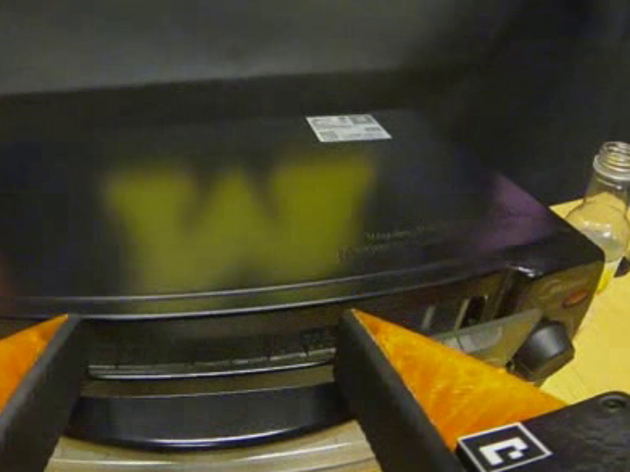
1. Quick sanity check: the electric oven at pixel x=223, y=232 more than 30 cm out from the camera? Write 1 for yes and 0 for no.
0
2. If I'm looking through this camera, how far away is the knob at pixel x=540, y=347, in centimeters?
Maybe 21.4 cm.
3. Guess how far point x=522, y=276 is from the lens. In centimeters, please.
Somewhere near 19.4 cm.
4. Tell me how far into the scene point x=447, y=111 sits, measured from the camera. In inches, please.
23.6 in, roughly.
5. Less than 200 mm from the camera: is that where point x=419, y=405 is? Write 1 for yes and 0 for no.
1
